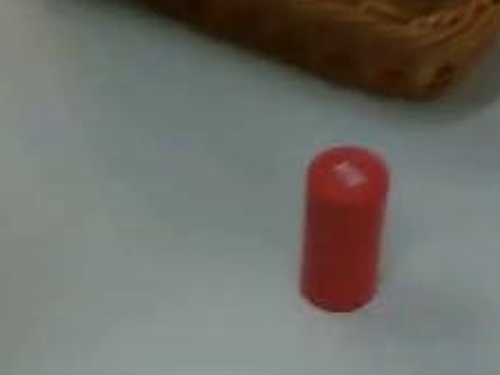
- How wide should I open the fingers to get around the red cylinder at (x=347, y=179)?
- About 26 mm.
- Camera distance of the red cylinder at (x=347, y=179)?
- About 466 mm.
